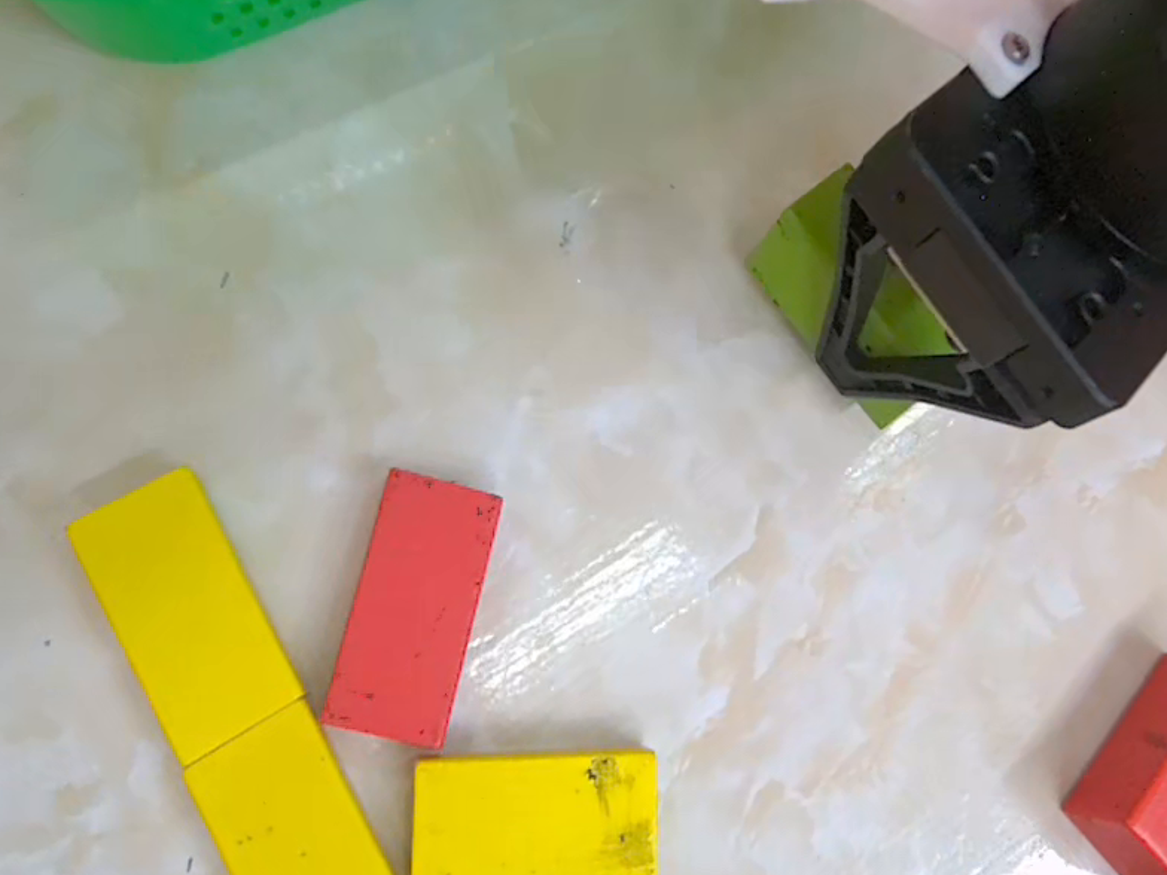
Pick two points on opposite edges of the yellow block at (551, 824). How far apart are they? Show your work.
Real size: about 5.9 cm
Edge pixels: (414, 831), (658, 820)
Apparent size = sqrt((658 - 414)^2 + (831 - 820)^2) = 244 px
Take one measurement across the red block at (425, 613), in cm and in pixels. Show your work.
Real size: about 2.9 cm
Edge pixels: (357, 595), (472, 626)
Apparent size = sqrt((472 - 357)^2 + (626 - 595)^2) = 119 px
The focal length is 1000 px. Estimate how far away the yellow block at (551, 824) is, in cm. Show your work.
Distance from the camera = focal length * real size / apparent size = 1000 * 5.9 / 244 = 24.2 cm
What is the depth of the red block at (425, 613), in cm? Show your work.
Distance from the camera = focal length * real size / apparent size = 1000 * 2.9 / 119 = 24.4 cm
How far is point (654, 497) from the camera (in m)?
0.28
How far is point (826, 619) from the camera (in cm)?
28.7
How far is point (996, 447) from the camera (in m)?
0.31
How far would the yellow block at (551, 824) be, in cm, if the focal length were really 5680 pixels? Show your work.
Distance from the camera = focal length * real size / apparent size = 5680 * 5.9 / 244 = 137.3 cm
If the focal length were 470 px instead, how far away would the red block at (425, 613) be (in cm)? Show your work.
Distance from the camera = focal length * real size / apparent size = 470 * 2.9 / 119 = 11.5 cm
